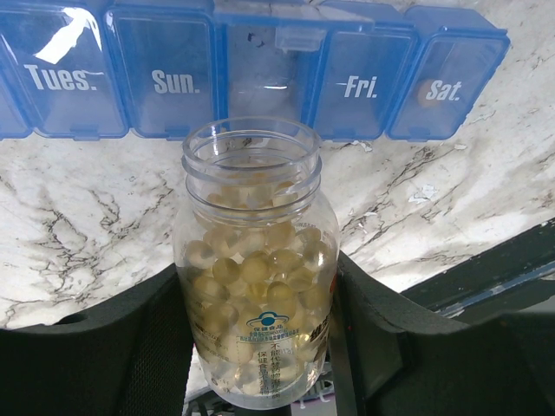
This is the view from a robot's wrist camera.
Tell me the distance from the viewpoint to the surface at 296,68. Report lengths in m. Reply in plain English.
The surface at 296,68 appears at a camera distance of 0.119 m.

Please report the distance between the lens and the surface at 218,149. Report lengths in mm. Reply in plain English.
The surface at 218,149 has a depth from the camera of 101 mm.

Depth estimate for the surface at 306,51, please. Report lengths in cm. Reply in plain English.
The surface at 306,51 appears at a camera distance of 10.1 cm.

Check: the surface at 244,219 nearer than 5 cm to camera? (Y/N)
N

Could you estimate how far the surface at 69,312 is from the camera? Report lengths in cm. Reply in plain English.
The camera sees the surface at 69,312 at a depth of 22.5 cm.

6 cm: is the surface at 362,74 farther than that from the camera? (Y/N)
Y

